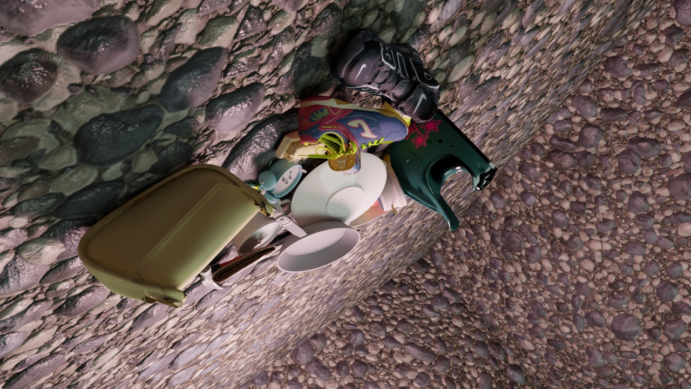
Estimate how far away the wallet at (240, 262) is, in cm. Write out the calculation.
Edge pixels: (213, 280), (275, 245)
Physical size ~ 14.6 cm
Size in the image = sqrt((275 - 213)**2 + (280 - 245)**2) = 71 px
Focal length ~ 500 px
Depth = focal length * physical size / size in the image = 500 * 14.6 / 71 = 102.8 cm
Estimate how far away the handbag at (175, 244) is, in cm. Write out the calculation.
Edge pixels: (228, 170), (110, 290)
Physical size ~ 23.9 cm
Size in the image = sqrt((228 - 110)**2 + (290 - 170)**2) = 168 px
Depth = focal length * physical size / size in the image = 500 * 23.9 / 168 = 71.1 cm
